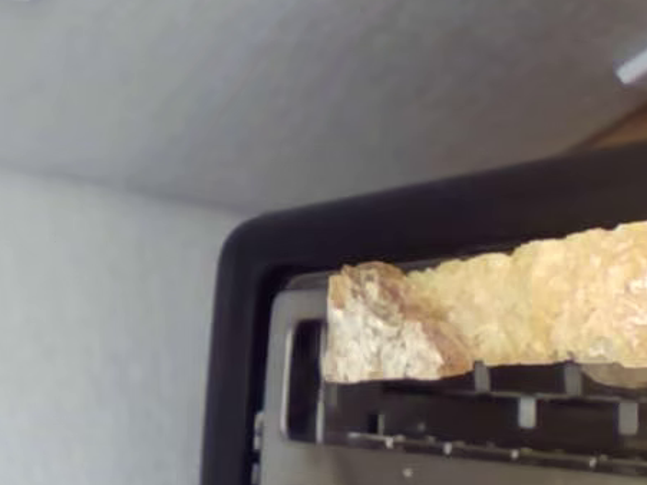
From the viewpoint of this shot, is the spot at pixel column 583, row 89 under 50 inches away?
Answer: Yes
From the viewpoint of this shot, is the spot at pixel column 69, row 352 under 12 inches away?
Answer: No
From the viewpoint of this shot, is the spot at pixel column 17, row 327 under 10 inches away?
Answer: No
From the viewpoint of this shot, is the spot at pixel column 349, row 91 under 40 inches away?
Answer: Yes
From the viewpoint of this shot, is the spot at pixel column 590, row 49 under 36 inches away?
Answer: Yes
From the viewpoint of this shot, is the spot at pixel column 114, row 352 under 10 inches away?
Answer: No
